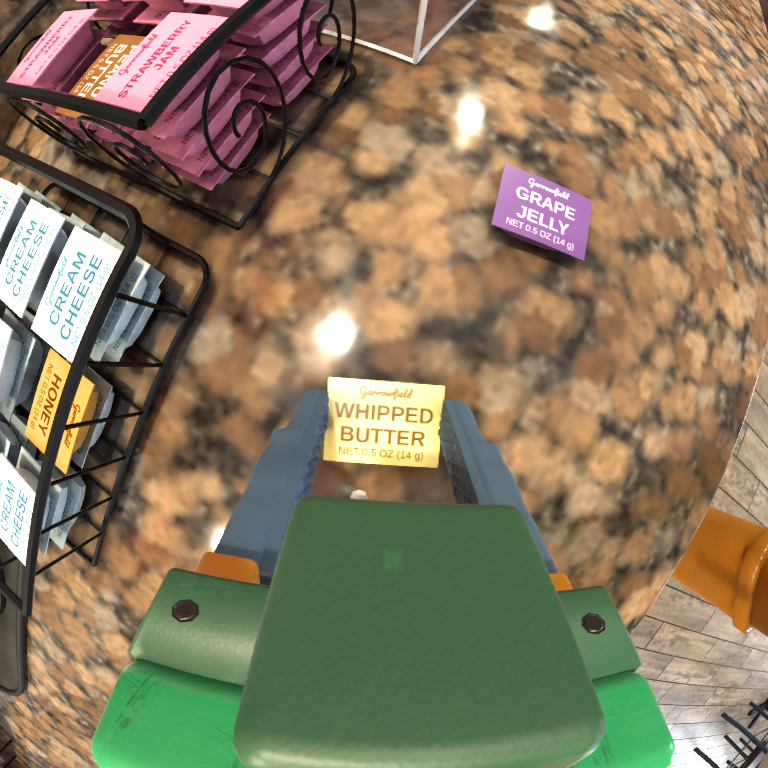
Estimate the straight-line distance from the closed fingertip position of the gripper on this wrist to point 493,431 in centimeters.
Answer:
5.7

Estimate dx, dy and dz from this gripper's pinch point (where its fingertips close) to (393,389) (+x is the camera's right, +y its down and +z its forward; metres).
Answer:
(0.004, -0.010, -0.002)

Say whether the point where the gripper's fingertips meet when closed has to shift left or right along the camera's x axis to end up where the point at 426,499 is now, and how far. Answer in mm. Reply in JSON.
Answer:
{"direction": "right", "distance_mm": 21}

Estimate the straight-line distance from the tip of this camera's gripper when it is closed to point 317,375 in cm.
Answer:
3.8

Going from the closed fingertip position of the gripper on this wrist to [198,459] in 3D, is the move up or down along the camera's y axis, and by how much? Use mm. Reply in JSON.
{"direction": "down", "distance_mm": 26}

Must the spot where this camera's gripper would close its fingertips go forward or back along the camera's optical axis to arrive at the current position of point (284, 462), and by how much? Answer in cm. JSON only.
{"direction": "back", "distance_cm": 5.9}

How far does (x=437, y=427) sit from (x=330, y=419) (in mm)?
46

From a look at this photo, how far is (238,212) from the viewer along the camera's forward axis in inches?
7.01

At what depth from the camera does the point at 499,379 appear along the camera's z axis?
7.26 inches

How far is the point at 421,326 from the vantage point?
0.183 m

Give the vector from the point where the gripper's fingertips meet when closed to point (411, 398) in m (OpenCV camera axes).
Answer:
(0.012, -0.006, -0.001)

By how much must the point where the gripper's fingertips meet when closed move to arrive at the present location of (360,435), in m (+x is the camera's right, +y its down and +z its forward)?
(-0.010, 0.010, -0.002)

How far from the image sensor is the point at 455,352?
7.22 inches

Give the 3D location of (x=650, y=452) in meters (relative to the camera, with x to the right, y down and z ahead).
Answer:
(0.155, 0.040, 0.189)

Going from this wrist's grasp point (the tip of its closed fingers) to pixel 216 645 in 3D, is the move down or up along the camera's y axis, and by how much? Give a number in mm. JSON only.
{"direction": "down", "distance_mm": 26}

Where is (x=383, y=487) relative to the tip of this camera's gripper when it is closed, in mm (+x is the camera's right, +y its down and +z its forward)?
(0, 38, 16)

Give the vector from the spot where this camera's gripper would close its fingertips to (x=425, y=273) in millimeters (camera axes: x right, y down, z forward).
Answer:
(20, -65, 14)

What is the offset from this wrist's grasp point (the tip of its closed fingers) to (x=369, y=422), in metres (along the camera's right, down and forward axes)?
(-0.006, 0.004, -0.002)

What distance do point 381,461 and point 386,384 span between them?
33 millimetres

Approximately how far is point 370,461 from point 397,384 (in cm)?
3.5
